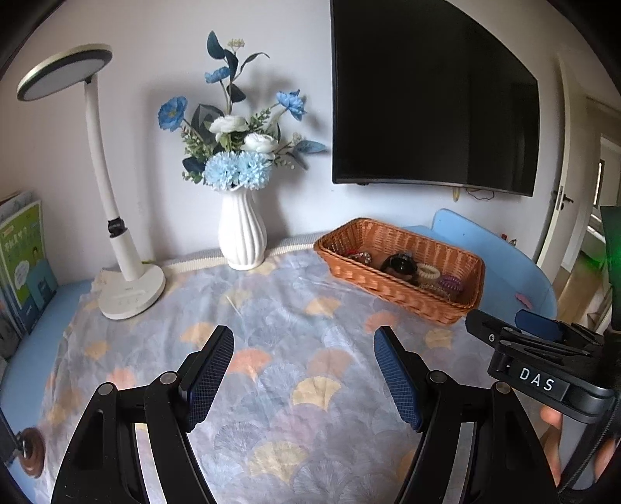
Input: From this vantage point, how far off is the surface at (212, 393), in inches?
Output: 3.2 inches.
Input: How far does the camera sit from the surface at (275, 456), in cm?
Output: 18.0 centimetres.
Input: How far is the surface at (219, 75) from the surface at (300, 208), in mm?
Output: 341 millimetres.
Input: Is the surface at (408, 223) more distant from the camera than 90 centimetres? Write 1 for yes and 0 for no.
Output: 0
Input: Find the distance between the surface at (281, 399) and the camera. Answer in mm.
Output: 239 millimetres.
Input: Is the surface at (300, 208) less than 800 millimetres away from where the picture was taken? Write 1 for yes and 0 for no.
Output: 1
